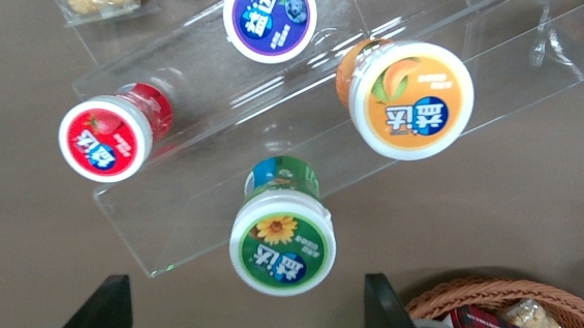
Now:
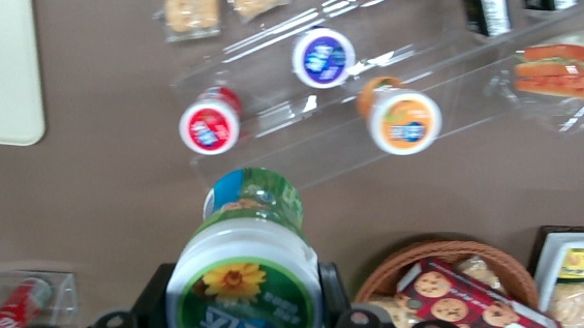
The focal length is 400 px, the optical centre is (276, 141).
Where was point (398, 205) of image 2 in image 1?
[415, 234]
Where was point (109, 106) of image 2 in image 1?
[16, 126]
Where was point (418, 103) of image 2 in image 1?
[432, 62]
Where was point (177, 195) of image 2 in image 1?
[118, 239]
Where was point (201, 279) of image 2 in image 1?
moved
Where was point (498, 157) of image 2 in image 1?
[547, 160]
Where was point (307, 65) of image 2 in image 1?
[246, 26]
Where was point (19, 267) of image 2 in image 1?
out of view
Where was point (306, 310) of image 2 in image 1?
moved
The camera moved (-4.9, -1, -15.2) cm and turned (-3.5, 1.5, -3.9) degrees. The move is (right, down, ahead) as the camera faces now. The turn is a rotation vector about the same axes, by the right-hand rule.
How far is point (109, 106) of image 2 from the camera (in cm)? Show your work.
In image 1: (16, 126)
Lens distortion: small
With the camera's turn undone = (16, 126) rotated by (3.5, -1.5, 3.9) degrees = (2, 83)
Disparity in x = 2 − 109 = -107 px
Pixels from centre = 2 − 276 = -274 px
Depth = (focal length × move right − pixels from centre × move ahead) ÷ disparity = (400 × (-4.9) − (-274) × (-15.2)) ÷ (-107) = (-1960 − 4164.8) ÷ (-107) = -6124.8 ÷ (-107) = 57.2 cm
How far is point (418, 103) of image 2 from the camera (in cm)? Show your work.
In image 1: (432, 62)
Lens distortion: small
With the camera's turn undone = (432, 62) rotated by (3.5, -1.5, 3.9) degrees = (428, 48)
Disparity in y = 48 − 103 = -55 px
Pixels from centre = 48 − 141 = -93 px
Depth = (focal length × move down − pixels from centre × move ahead) ÷ disparity = (400 × (-1) − (-93) × (-15.2)) ÷ (-55) = (-400 − 1413.6) ÷ (-55) = -1813.6 ÷ (-55) = 33.0 cm
